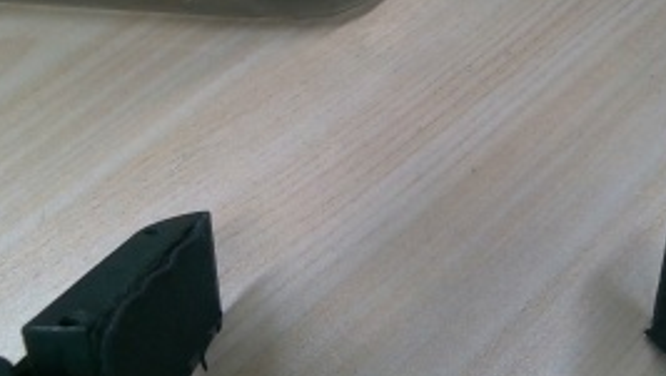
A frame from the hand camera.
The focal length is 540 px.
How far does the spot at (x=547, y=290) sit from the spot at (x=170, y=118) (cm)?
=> approximately 9.2 cm
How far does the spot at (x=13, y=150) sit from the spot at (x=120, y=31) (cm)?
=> approximately 4.0 cm
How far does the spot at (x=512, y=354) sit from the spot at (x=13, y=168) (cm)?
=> approximately 11.4 cm
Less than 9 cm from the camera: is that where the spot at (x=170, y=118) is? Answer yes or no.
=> no
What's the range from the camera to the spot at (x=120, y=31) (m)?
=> approximately 0.147 m
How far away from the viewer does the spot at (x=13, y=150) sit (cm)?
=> approximately 13.1 cm
